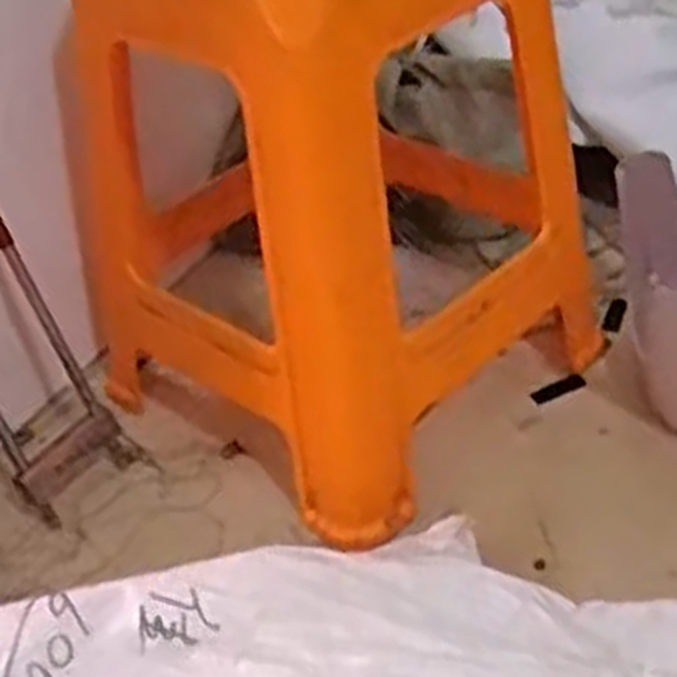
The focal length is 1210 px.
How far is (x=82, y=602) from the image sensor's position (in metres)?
0.823

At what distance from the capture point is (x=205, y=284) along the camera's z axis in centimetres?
144.5

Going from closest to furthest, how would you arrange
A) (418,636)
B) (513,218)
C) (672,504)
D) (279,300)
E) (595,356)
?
(418,636)
(279,300)
(672,504)
(595,356)
(513,218)

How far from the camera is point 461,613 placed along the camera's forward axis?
2.602 ft

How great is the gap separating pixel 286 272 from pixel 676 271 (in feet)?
1.539

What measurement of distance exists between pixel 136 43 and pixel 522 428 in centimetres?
52.0

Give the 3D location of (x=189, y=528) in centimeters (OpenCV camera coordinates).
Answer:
(-13.0, 16.5, 105.7)

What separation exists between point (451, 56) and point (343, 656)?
0.747 m

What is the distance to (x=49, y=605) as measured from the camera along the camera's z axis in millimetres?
816

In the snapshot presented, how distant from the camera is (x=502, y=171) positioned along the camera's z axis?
1.308m

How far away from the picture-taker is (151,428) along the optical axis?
112.9 centimetres

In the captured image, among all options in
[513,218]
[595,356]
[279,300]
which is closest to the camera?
[279,300]

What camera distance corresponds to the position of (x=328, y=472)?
97.6cm

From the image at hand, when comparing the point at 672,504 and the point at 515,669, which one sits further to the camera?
the point at 672,504

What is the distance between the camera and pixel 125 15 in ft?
3.744

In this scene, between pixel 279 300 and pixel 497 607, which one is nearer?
pixel 497 607

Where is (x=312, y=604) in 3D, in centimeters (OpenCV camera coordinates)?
(-1.7, 17.2, 79.3)

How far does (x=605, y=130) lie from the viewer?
1375 mm

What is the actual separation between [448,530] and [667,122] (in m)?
0.605

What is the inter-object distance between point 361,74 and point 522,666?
1.428 ft

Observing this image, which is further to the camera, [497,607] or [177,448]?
[177,448]

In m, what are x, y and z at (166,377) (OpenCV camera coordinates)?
(-0.173, 0.039, 1.217)

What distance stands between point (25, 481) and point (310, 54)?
0.451m
